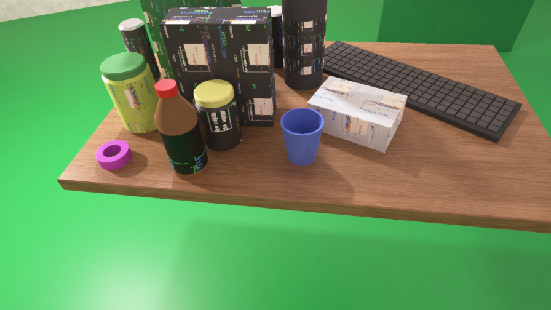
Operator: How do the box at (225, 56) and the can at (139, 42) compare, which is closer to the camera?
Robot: The box
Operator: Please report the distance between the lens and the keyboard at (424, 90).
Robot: 70.7 cm
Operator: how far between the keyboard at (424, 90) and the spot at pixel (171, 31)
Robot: 50.2 cm
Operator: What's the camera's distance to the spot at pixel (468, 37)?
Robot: 214.3 cm
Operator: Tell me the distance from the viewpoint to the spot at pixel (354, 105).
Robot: 61.5 cm
